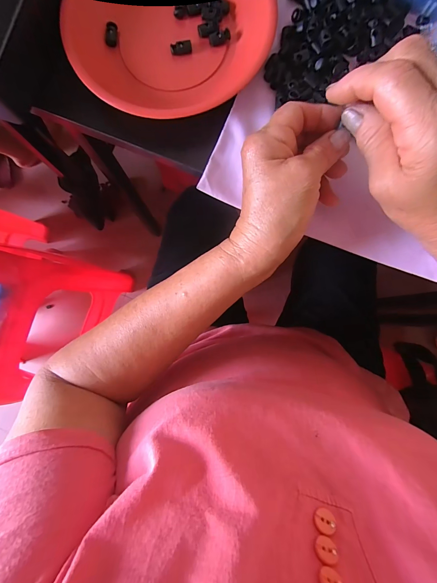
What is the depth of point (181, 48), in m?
0.264
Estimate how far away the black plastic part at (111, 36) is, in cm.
27.3
